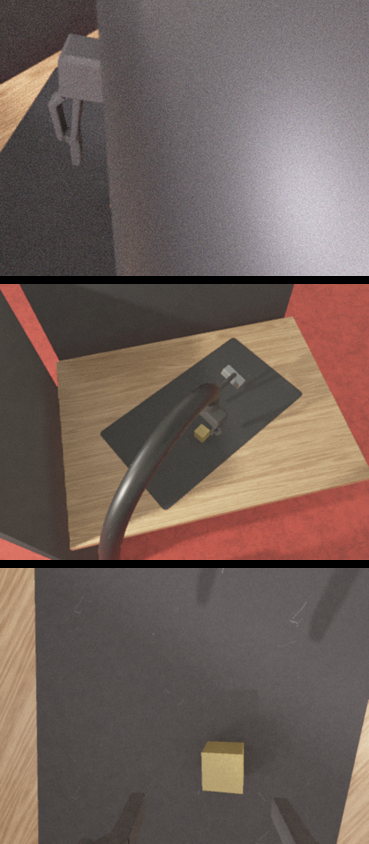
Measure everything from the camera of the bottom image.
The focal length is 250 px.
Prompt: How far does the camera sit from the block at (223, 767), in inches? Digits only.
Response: 8.7

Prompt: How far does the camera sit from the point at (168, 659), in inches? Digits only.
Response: 10.1

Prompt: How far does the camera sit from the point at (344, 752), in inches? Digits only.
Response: 9.0

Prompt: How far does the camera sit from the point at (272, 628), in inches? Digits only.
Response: 9.0

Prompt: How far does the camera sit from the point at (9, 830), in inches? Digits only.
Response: 14.0

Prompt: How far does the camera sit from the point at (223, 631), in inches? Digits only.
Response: 9.4

